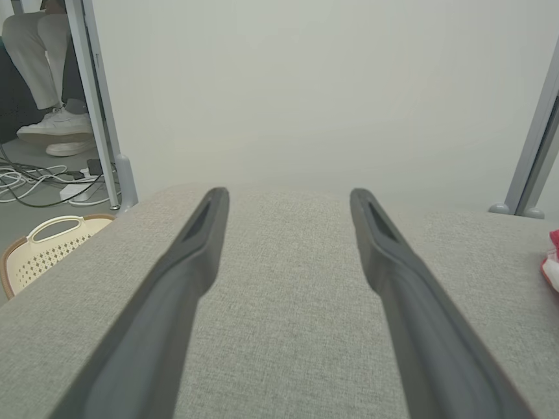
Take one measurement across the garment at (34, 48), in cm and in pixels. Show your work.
Actual span ≈ 39.9 cm
Endpoints: (31, 90), (37, 12)
Apparent span = √((37 - 31)² + (90 - 12)²) = 78 px
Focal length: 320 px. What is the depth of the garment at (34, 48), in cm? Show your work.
Distance = focal length × actual span / apparent span = 320 × 39.9 / 78 = 163.7 cm
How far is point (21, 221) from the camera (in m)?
0.996
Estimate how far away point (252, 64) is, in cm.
68.5
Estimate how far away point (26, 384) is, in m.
0.203
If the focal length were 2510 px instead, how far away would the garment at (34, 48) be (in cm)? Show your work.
Distance = focal length × actual span / apparent span = 2510 × 39.9 / 78 = 1284.0 cm
